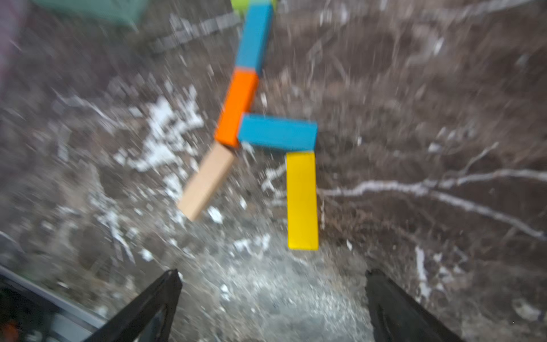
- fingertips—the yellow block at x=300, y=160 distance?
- about 125 mm
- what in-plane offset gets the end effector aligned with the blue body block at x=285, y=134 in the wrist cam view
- right 14 mm, up 28 mm
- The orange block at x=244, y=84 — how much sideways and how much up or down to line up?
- left 36 mm, up 72 mm
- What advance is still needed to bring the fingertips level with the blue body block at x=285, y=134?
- about 141 mm
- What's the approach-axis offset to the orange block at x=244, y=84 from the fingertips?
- about 189 mm
